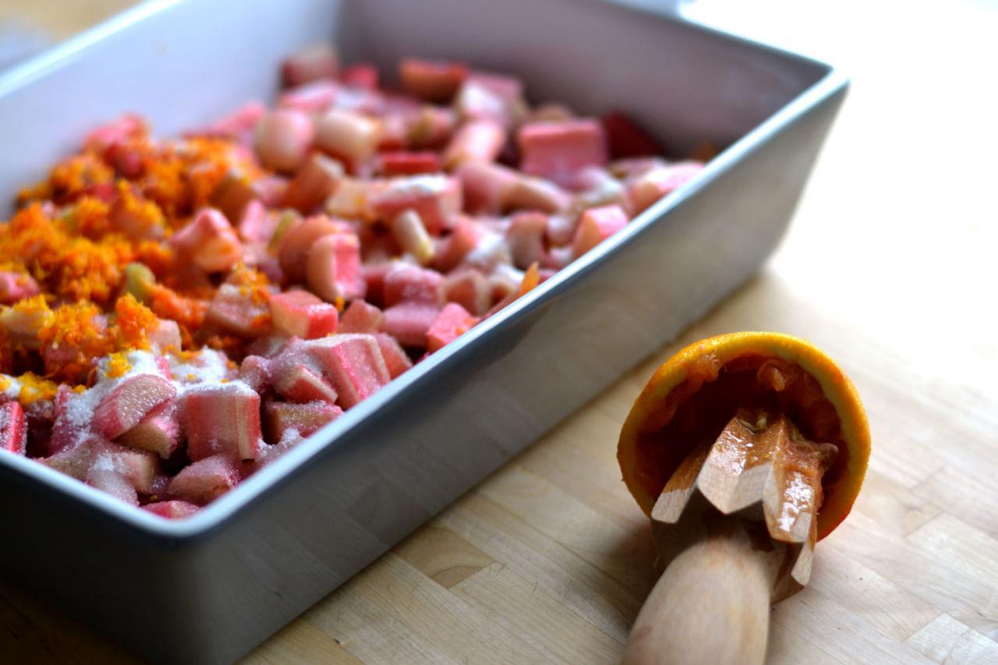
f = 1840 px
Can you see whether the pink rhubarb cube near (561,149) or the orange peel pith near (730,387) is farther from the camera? pink rhubarb cube
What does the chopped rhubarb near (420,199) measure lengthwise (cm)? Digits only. 3.0
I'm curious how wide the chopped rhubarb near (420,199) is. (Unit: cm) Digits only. 1.8
